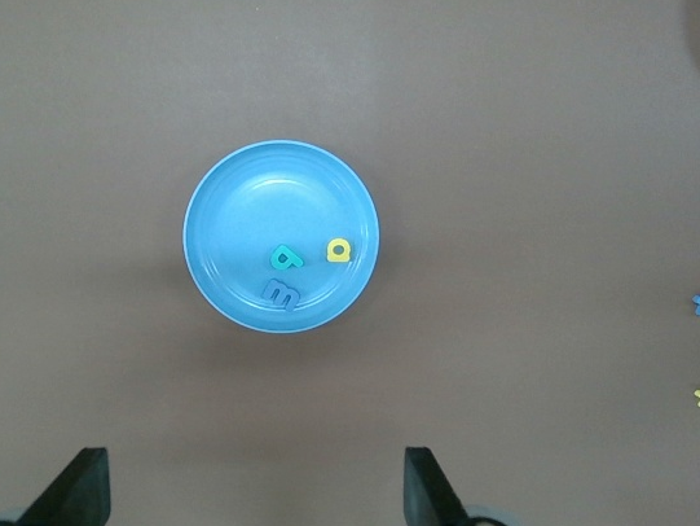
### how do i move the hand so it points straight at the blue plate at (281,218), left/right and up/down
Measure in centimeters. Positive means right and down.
(0.1, -8.3)

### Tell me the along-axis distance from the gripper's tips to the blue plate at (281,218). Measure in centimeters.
37.0

